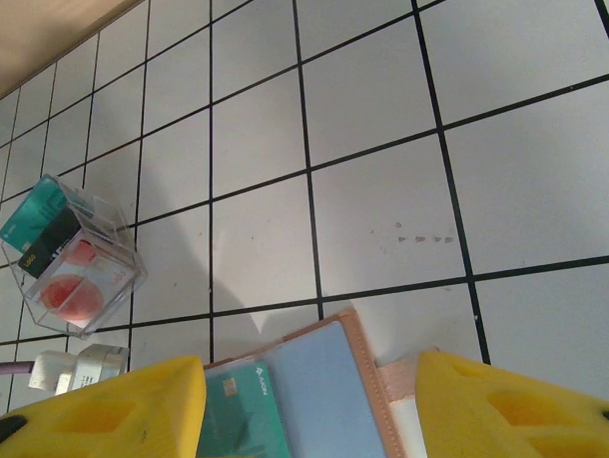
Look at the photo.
Question: Depth order question: does the point at (273, 58) come after the point at (579, 176) going away from the camera?
Answer: Yes

Question: Say which is more distant from the camera: the point at (332, 441) or the point at (145, 99).
Answer: The point at (145, 99)

Question: Which is nearer to the camera, would you say: the point at (24, 266) or the point at (311, 388)?
Answer: The point at (311, 388)

Question: Compute the norm of the vector from the point at (273, 58) to the point at (283, 44). No need to be exact.
Answer: ~15 mm

Question: what's the real distance the point at (24, 266) to the point at (332, 441)
No need to be exact.
Answer: ~332 mm

Question: Need depth of the point at (283, 44) from the camera. No need to be exact.
Answer: ~351 mm

